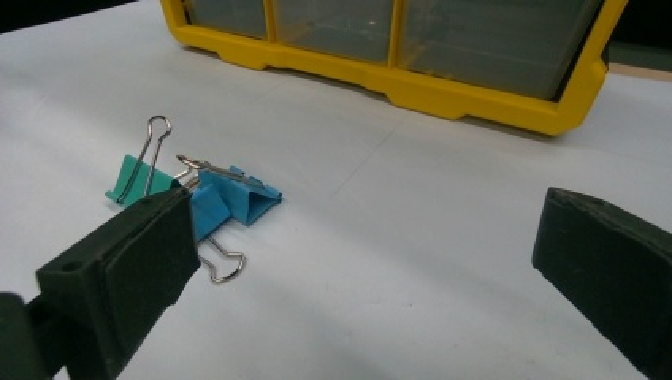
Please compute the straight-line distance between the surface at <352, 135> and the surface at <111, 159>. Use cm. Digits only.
16.4
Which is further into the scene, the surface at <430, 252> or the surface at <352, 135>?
surface at <352, 135>
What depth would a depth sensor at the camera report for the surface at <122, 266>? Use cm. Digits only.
6.1
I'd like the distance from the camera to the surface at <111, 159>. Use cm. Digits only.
22.8
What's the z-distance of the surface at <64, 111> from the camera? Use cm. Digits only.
27.7
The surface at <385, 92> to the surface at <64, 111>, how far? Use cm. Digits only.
26.1
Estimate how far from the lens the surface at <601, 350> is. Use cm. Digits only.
13.5
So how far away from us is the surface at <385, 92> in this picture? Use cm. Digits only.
27.9
